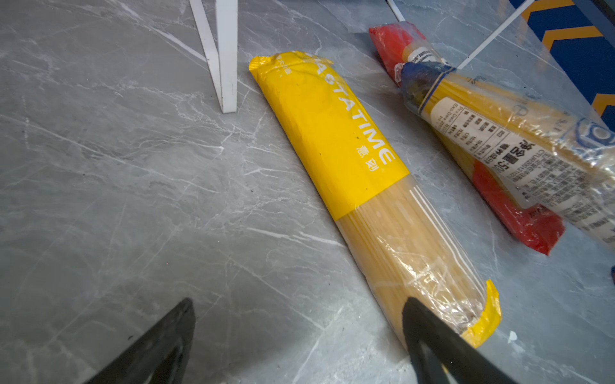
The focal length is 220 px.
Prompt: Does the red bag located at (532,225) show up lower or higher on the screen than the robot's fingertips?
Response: higher

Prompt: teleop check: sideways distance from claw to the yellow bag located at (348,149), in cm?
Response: right 3.8

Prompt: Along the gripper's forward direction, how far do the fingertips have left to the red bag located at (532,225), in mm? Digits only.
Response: 112

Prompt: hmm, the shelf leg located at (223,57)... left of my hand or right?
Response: left

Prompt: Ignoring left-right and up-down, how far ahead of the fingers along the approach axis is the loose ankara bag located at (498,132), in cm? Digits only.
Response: 11.4

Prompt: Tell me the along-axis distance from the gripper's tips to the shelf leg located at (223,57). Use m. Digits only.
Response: 0.102

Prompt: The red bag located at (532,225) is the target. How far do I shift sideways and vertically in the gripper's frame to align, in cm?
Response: right 22.9 / down 3.9

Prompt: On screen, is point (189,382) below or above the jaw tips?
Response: below

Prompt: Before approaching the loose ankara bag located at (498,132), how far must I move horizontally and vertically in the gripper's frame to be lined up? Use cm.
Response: right 16.1 / up 4.7

